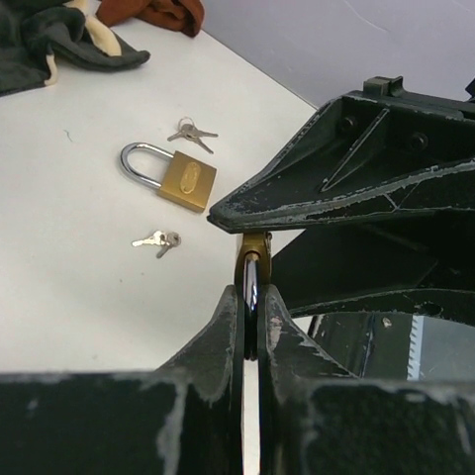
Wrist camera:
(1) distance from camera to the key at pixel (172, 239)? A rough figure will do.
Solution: Somewhere near 0.41 m.
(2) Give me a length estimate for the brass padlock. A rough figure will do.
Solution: It measures roughly 0.10 m.
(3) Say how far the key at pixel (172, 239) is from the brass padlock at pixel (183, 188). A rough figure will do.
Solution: That's roughly 0.06 m.
